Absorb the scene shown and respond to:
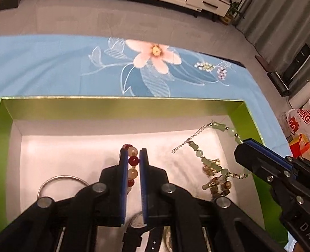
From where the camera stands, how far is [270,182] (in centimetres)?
10.9

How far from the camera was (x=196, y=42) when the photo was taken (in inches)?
54.35

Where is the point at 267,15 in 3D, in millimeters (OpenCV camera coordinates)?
(1572, -1395, 1673)

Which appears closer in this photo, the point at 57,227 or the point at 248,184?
the point at 57,227

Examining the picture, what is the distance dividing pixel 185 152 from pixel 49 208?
19.2 centimetres

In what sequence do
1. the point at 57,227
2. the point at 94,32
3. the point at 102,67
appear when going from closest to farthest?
the point at 57,227 < the point at 102,67 < the point at 94,32

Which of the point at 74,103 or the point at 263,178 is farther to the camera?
the point at 74,103

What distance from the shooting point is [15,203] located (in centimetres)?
11.5

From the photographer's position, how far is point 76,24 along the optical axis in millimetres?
958

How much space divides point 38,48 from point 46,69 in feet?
0.172

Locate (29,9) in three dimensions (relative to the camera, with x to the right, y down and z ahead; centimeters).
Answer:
(-93.4, -87.5, 87.5)

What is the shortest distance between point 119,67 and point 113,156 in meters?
0.147

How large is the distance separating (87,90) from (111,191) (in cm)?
17.9

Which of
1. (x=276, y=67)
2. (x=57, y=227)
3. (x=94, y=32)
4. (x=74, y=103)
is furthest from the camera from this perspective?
(x=276, y=67)

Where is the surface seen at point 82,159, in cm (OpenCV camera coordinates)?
(-7.7, 3.8, 17.7)

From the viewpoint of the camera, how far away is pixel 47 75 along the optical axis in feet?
0.677

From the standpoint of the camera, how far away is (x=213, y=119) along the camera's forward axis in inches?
9.46

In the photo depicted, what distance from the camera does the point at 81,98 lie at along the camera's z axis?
0.131m

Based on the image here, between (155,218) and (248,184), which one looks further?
(248,184)

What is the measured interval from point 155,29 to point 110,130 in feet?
4.257

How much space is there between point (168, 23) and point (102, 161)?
1.536 meters

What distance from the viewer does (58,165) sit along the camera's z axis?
0.163 meters

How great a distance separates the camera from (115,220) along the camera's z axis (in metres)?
0.069
